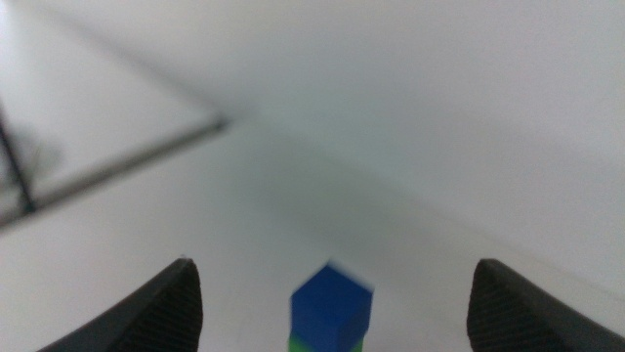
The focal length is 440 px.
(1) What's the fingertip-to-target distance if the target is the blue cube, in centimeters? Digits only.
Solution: 23.2
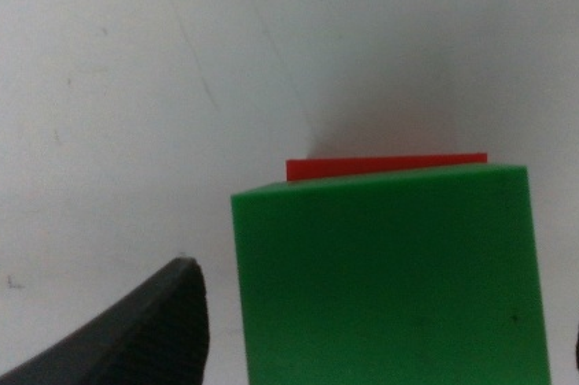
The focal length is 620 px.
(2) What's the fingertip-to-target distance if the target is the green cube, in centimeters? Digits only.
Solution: 1.1
